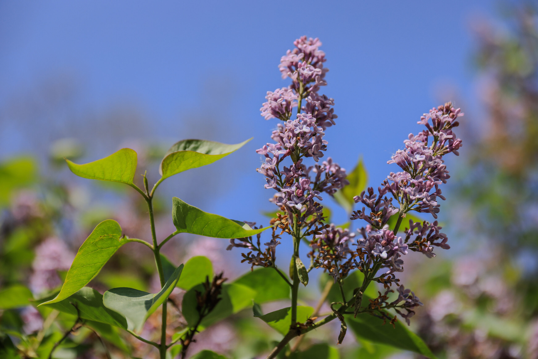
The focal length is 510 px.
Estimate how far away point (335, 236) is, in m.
0.380
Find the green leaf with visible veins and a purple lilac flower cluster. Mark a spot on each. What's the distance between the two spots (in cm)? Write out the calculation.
Green leaf with visible veins: pixel (207, 223), depth ≈ 34.0 cm
Purple lilac flower cluster: pixel (301, 133), depth ≈ 35.5 cm
Offset in the image plane ≈ 8.9 cm
Depth offset = 35.5 - 34.0 = 1.5 cm
Distance = √(offset in the image plane² + depth offset²) = √(8.9² + 1.5²) = 9.0 cm
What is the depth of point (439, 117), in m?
0.372
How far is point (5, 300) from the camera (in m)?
0.467
